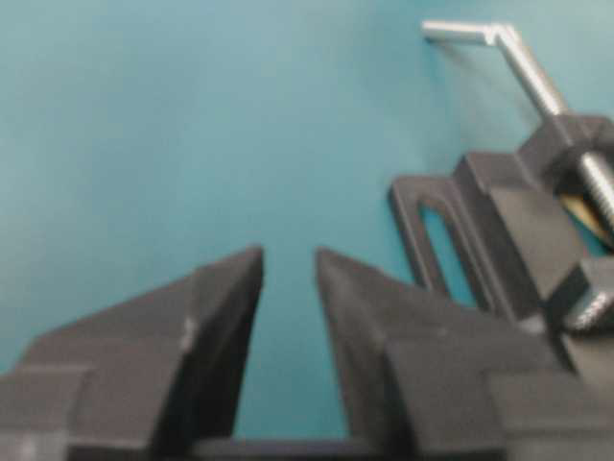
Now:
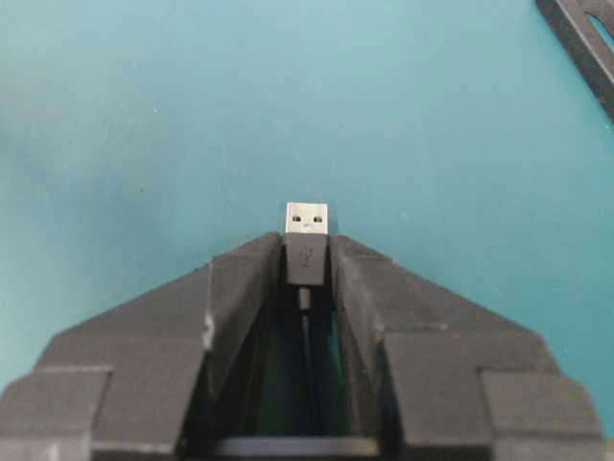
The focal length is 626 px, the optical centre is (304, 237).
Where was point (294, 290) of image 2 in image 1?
out of view
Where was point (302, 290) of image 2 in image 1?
out of view
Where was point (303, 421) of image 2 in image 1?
out of view
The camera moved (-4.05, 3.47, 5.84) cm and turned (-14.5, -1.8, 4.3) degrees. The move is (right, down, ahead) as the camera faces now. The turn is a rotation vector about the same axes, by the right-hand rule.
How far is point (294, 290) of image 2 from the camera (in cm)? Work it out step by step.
In image 1: out of view, so can't triangulate
Depth by eye ≈ 16.0 cm
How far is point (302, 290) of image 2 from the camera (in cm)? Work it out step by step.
In image 1: out of view, so can't triangulate
Depth by eye ≈ 15.8 cm
